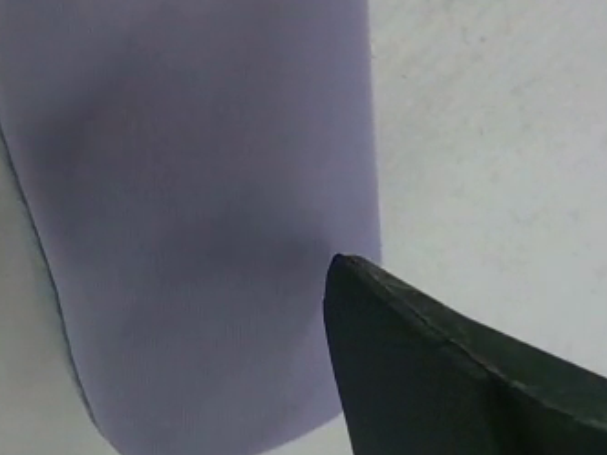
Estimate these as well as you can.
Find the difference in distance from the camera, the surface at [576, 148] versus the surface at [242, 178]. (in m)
0.062 meters.
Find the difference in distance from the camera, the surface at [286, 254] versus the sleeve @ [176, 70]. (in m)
0.029 meters.
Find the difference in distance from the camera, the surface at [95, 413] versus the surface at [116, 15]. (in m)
0.055 meters.
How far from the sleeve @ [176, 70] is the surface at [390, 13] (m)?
0.063 meters.
